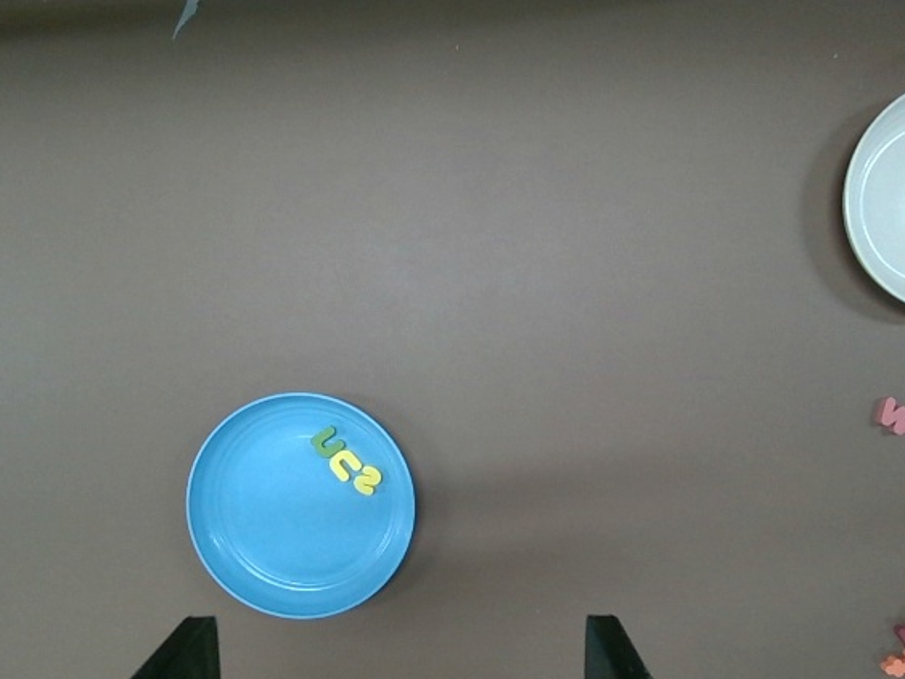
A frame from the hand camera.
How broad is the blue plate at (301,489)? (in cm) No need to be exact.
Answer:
20 centimetres
